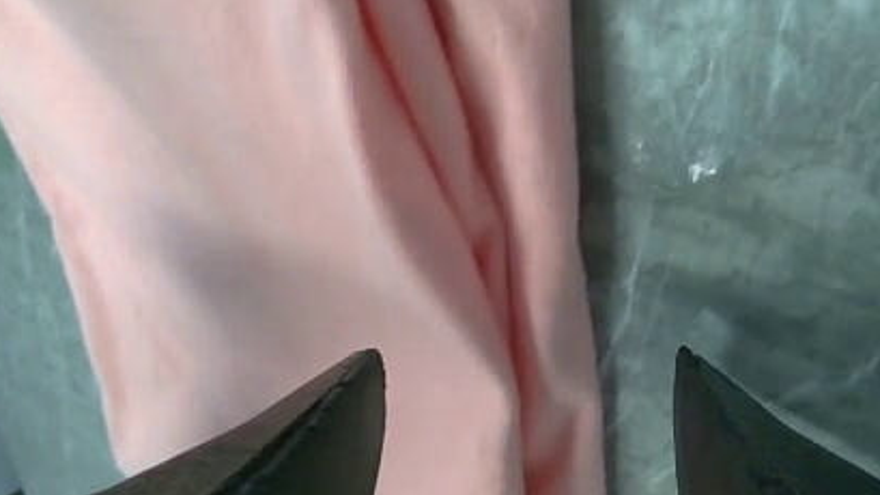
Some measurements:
Left or right: which way must the jaws travel to line up with the pink cloth @ (252, 1)?
[1] right
[2] left
2
How far in front of the end effector tip, along its axis, is the pink cloth @ (252, 1)?
[1] 0.053 m
[2] 0.077 m
1
